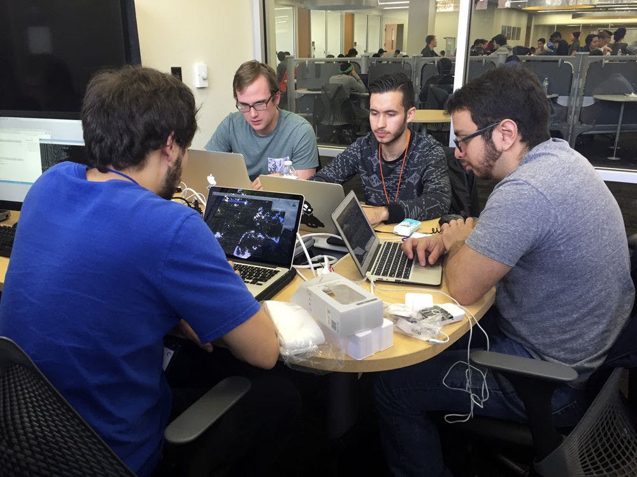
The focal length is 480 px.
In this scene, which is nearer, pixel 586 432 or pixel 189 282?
pixel 189 282

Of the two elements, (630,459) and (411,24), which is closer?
(630,459)

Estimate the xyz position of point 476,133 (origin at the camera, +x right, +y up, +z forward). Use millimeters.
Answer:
(461, 307, 1406)

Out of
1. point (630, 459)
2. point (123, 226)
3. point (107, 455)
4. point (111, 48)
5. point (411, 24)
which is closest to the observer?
point (107, 455)

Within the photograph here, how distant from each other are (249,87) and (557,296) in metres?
1.75

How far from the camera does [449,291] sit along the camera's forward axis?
127 centimetres

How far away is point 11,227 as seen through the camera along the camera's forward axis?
1.83 metres

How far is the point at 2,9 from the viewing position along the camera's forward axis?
2.50 m

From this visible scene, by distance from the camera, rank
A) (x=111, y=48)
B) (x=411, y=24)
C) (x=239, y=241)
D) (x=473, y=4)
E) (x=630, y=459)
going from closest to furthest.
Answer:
(x=630, y=459)
(x=239, y=241)
(x=111, y=48)
(x=473, y=4)
(x=411, y=24)

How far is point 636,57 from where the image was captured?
144 inches

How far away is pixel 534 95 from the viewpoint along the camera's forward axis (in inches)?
53.6

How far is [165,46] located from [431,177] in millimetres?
2083

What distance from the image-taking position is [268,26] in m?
3.95

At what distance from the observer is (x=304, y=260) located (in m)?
1.52

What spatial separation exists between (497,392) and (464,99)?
2.71ft

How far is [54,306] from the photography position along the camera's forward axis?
856 millimetres

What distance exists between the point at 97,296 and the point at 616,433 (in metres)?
1.17

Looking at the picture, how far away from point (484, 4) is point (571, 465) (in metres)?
3.43

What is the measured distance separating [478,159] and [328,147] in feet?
10.4

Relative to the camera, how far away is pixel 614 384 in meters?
1.09

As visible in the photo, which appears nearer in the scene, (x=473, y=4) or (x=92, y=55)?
(x=92, y=55)

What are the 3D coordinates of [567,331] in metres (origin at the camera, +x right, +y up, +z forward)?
(0.63, -0.23, 1.22)

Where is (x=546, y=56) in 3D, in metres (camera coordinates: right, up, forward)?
(1.93, 1.54, 4.07)
